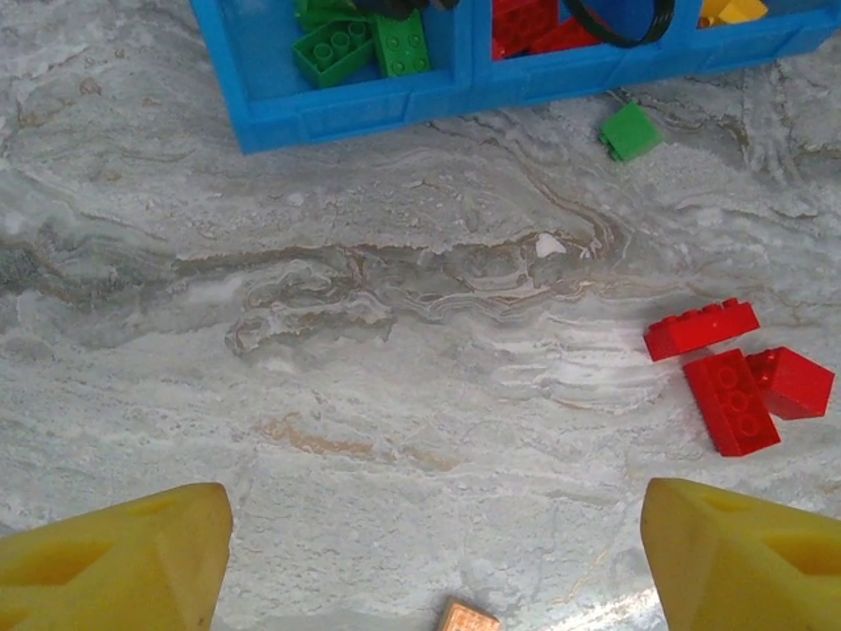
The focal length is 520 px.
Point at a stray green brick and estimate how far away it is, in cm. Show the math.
Position in the image: (631, 130)
Edges: (614, 114), (642, 154)
Size in the image = sqrt((642 - 614)**2 + (154 - 114)**2) = 49 px
Actual size ~ 3.6 cm
Depth = focal length * actual size / size in the image = 520 * 3.6 / 49 = 38.2 cm
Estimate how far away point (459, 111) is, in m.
0.356
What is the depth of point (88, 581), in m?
0.060
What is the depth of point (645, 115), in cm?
40.9
